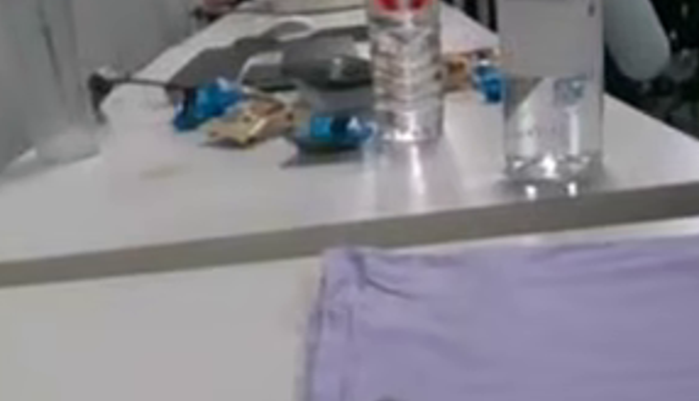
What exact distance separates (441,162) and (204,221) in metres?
0.18

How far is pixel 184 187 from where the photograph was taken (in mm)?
635

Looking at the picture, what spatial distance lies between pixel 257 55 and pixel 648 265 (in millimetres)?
865

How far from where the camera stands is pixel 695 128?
341.7cm

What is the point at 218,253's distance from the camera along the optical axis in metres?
0.52

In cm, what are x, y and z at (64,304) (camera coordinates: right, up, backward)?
(-15.4, -5.7, -43.6)

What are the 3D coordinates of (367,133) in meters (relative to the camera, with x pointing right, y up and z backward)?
(0.016, 0.057, -0.707)

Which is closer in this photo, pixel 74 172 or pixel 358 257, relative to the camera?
pixel 358 257

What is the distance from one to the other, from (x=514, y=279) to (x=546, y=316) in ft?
0.13

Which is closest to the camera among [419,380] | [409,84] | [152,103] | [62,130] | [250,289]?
[419,380]

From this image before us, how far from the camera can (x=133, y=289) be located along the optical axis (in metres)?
0.45

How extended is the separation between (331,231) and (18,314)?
18.9 centimetres

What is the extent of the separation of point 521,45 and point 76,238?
320 millimetres

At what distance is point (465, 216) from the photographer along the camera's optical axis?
1.670 ft

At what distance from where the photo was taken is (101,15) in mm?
3371

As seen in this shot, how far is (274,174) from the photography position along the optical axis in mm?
641

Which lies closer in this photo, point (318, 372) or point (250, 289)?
point (318, 372)

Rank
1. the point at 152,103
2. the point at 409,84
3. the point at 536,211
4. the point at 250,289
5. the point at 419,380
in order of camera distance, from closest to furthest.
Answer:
the point at 419,380 → the point at 250,289 → the point at 536,211 → the point at 409,84 → the point at 152,103

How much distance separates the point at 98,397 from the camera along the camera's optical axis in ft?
1.11

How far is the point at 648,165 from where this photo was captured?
1.804 feet

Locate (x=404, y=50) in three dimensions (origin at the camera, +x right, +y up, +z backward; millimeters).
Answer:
(45, 119, -658)

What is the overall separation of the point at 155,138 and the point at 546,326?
56.5 cm

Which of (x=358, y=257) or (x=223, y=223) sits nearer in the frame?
(x=358, y=257)
